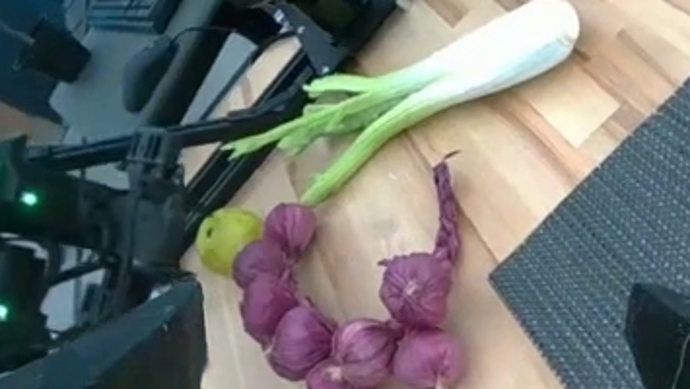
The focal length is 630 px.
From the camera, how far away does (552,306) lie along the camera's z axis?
1.312 ft

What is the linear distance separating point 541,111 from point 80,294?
41.4 centimetres

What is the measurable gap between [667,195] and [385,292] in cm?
18.7

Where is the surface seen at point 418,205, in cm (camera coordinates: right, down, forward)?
(6.2, 0.9, 52.8)

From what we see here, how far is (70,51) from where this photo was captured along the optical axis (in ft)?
4.235

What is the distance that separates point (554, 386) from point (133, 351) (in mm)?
350

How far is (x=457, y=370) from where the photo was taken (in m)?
0.410

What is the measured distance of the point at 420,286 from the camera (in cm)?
40.7

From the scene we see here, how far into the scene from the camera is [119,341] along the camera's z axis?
0.265ft

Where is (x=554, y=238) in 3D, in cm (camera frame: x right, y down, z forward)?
(14.2, 3.0, 41.9)

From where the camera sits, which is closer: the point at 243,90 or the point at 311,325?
the point at 311,325

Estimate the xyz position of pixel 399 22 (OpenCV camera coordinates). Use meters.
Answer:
(0.058, -0.180, 0.658)

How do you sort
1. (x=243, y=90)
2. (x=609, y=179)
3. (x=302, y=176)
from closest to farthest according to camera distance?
(x=609, y=179) → (x=302, y=176) → (x=243, y=90)

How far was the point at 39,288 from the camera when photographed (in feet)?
1.587

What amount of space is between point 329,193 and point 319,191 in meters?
0.011

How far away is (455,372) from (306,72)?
41.7cm

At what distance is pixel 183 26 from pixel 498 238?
67.2 cm

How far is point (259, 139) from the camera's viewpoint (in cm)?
60.6

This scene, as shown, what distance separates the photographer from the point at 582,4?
1.592 feet

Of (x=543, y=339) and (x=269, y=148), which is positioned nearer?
(x=543, y=339)

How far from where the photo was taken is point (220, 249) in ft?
2.036

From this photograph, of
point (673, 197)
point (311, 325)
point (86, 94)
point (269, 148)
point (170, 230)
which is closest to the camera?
point (673, 197)

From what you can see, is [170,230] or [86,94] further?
[86,94]
